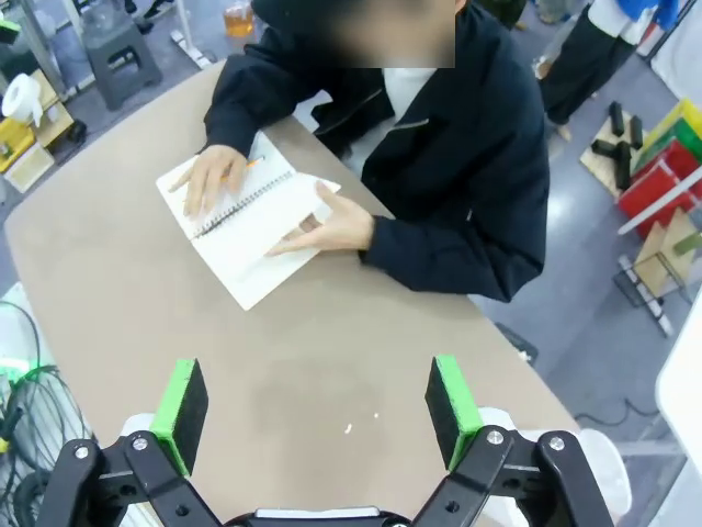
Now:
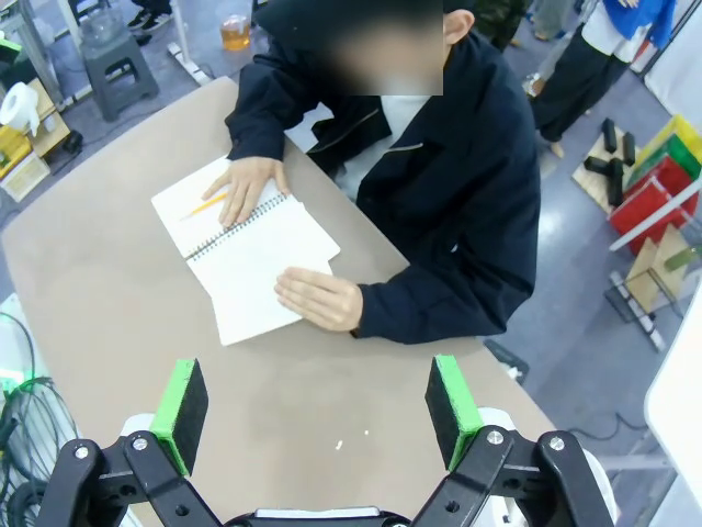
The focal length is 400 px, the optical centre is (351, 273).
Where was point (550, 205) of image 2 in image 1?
[558, 189]
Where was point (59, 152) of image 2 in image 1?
[63, 141]
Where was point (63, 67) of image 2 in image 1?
[65, 58]
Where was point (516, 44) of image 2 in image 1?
[521, 27]
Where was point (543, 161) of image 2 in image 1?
[550, 144]
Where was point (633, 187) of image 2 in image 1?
[641, 170]
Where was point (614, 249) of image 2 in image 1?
[623, 233]
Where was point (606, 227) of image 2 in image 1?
[614, 211]
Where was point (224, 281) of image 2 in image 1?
[229, 263]
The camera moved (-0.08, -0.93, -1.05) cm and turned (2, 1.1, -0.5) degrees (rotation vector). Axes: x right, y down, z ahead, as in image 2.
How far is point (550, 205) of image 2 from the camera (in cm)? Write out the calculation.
Match in image 1: (558, 189)
Lens distortion: too large to triangulate
Estimated depth ≈ 182.7 cm
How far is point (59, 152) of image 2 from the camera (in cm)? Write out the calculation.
Match in image 1: (63, 141)
Lens distortion: too large to triangulate
Estimated depth ≈ 160.9 cm
